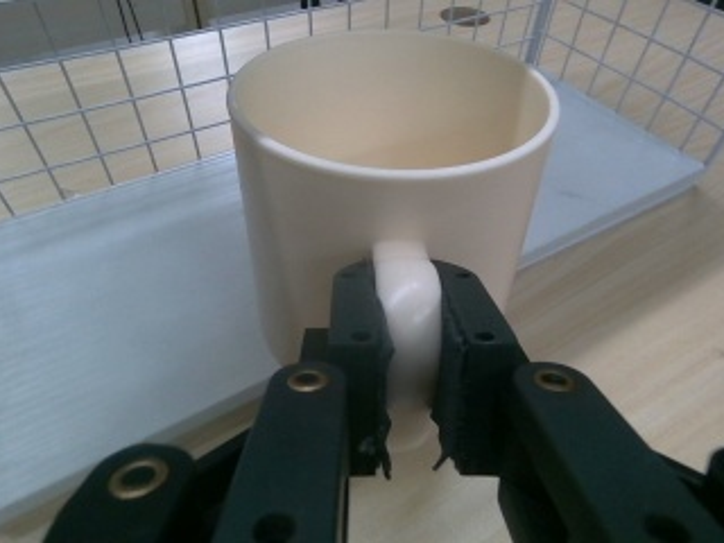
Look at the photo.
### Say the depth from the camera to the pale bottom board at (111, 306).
21.4 cm

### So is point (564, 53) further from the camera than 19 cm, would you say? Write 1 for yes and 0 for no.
1

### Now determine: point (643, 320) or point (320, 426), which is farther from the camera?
point (643, 320)

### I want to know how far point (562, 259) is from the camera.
26.5 cm

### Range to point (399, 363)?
8.8 cm

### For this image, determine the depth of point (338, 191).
9.7 cm

